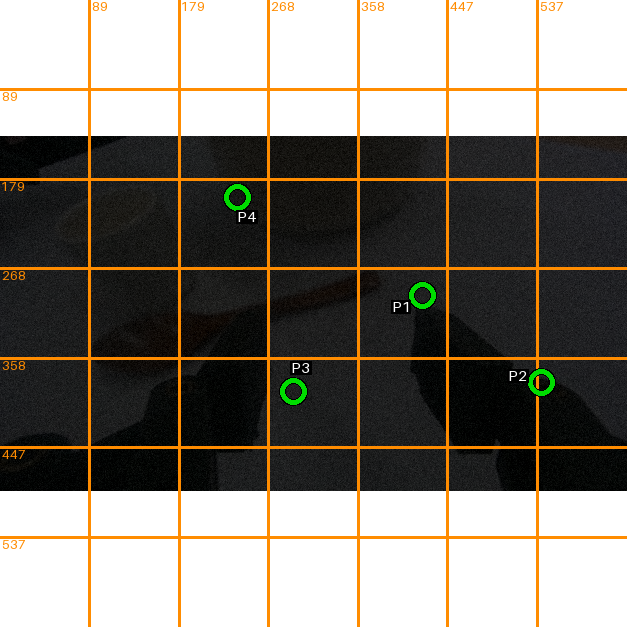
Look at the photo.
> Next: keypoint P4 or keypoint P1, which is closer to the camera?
keypoint P1
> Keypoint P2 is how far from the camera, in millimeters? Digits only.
67
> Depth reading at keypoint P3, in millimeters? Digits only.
176
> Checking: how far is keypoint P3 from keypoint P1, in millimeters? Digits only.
103
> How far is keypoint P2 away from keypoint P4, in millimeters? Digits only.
242
